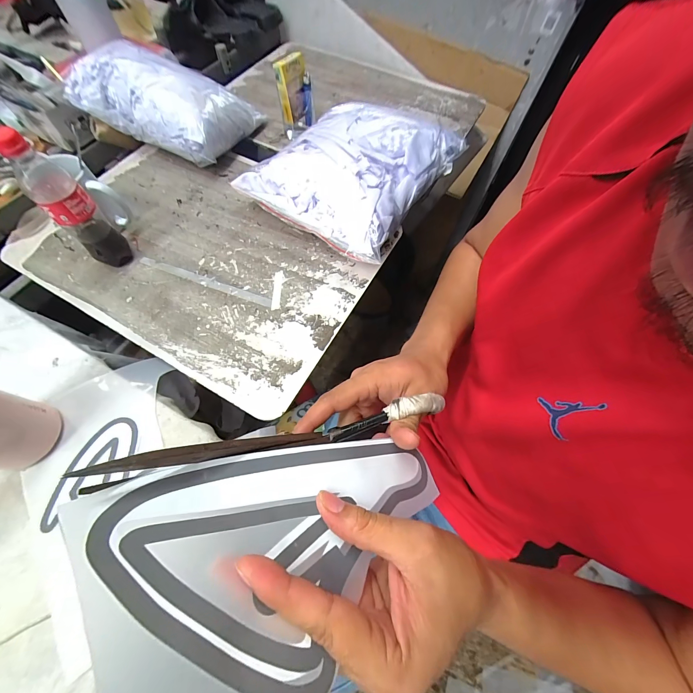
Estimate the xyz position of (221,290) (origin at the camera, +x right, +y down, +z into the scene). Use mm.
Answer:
(-195, -87, 477)

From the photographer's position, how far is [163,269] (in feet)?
1.605

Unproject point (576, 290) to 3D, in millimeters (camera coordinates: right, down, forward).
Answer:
(168, -41, 225)

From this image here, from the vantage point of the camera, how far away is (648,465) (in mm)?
200

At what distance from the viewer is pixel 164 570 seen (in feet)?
0.431

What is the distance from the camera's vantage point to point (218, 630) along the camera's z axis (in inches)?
5.02

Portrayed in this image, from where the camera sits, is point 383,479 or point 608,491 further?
point 608,491

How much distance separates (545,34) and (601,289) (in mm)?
989

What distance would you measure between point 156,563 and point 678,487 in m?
0.290

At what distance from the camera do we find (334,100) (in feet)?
2.294

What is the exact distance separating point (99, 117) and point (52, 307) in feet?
1.163

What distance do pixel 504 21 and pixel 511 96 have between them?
162 millimetres

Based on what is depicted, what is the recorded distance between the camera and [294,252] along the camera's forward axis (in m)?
0.511

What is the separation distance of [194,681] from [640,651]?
12.22 inches

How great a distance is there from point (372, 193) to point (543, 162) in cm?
27.7

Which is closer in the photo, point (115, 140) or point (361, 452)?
point (361, 452)

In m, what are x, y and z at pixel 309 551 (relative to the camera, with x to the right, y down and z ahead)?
(-0.020, 0.113, 0.169)

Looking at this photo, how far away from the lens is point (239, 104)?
58.7 centimetres

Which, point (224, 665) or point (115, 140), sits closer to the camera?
point (224, 665)

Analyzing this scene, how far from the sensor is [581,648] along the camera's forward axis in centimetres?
20.9

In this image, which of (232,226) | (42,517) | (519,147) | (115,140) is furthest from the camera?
(519,147)

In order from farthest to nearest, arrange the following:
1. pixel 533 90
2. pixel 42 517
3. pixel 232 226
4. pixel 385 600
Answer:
pixel 533 90
pixel 232 226
pixel 42 517
pixel 385 600

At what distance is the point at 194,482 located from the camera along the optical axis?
0.161 m
